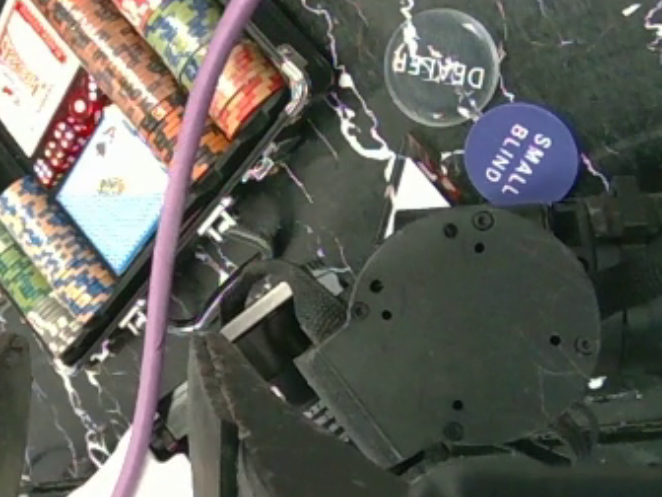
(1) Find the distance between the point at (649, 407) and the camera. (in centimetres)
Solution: 39.7 cm
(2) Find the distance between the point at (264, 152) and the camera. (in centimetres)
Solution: 40.9 cm
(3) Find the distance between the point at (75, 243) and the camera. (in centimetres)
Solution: 51.3 cm
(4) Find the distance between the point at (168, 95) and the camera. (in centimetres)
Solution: 42.1 cm
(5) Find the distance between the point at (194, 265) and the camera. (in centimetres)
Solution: 50.9 cm
